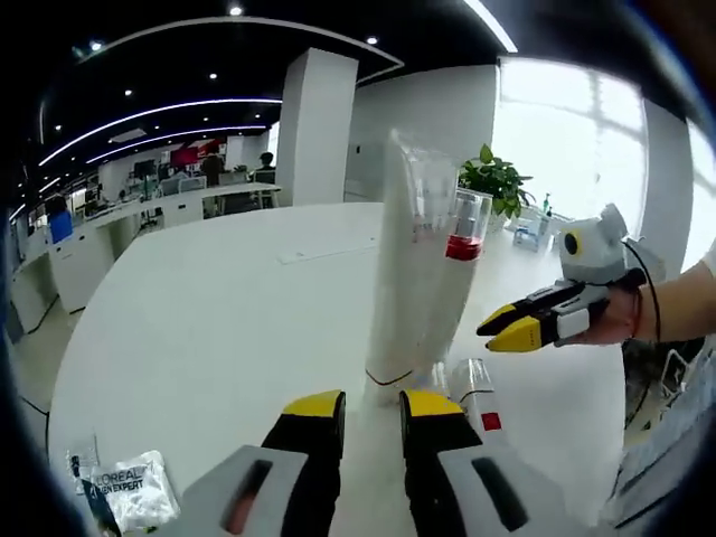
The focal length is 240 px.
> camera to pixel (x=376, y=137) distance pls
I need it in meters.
2.74 metres
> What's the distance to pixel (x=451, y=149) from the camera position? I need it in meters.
2.05 metres
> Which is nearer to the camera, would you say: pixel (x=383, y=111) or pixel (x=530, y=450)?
pixel (x=530, y=450)
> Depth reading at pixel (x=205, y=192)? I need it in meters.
1.85 metres
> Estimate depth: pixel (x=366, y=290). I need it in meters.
0.35 metres
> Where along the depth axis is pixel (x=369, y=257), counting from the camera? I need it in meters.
0.47 metres
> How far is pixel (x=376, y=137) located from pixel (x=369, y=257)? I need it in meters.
2.96 metres
